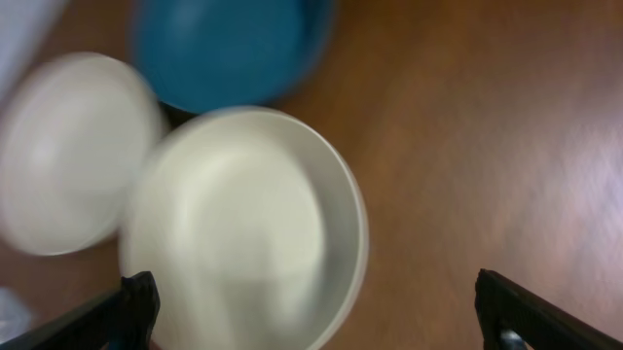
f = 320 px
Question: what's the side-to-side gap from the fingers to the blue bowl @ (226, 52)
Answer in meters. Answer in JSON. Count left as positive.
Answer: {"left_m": 0.087}

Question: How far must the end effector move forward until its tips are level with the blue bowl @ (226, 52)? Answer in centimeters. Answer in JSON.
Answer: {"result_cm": 27.7}

